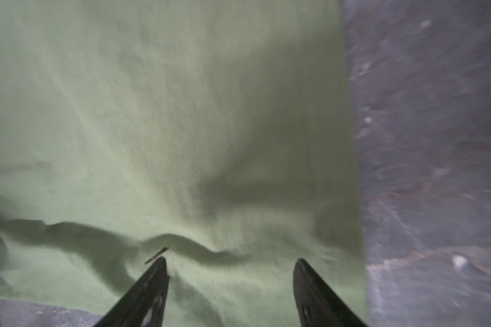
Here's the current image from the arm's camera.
Would you need to slide right to line up with the green cloth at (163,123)?
No
how far away is the green cloth from the camera in this shot
(in millimetres) Reply in plain English.
The green cloth sits about 118 mm away.
What's the gripper-frame vertical offset between the gripper's line and the green cloth? (in millimetres) Reply in plain English.
That's 53 mm up, gripper frame.
